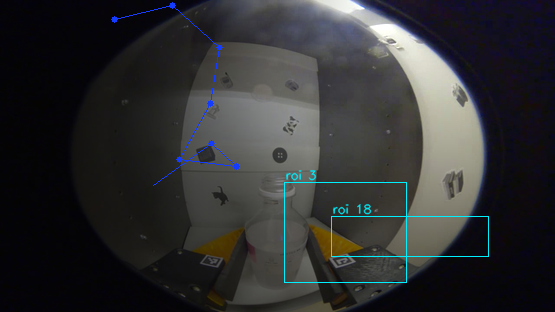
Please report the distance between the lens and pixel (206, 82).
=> 10.8 in
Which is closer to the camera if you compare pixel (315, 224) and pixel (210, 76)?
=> Pixel (210, 76)
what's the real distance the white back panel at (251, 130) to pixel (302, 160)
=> 6.5 in
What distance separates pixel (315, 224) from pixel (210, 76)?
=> 21.7 in
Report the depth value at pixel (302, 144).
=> 14.6 in
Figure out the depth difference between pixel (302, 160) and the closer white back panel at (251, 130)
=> 2.0 in
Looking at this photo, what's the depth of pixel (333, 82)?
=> 12.2 in
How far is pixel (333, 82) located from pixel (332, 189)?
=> 13.2 in
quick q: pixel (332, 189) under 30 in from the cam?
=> Yes
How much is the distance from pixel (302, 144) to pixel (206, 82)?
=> 12.8 in
